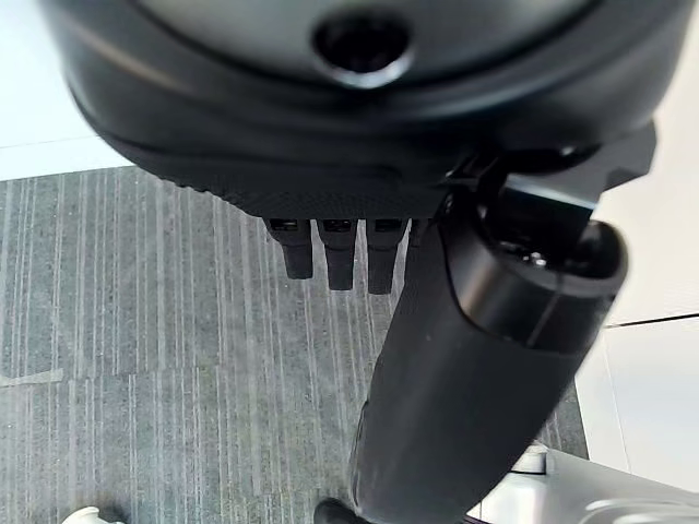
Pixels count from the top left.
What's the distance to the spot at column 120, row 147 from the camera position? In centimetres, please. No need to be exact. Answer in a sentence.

The spot at column 120, row 147 appears at a camera distance of 6 centimetres.

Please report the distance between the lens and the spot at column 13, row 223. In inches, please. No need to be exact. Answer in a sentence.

Looking through the camera, the spot at column 13, row 223 is about 25 inches away.

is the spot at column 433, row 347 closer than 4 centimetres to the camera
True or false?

false

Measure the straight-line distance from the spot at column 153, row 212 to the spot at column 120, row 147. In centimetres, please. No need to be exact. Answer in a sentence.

The spot at column 120, row 147 lies at a distance from the spot at column 153, row 212 of about 68 centimetres.

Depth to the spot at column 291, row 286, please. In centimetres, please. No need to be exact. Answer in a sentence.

From the lens, the spot at column 291, row 286 is about 61 centimetres away.

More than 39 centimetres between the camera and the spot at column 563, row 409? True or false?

true

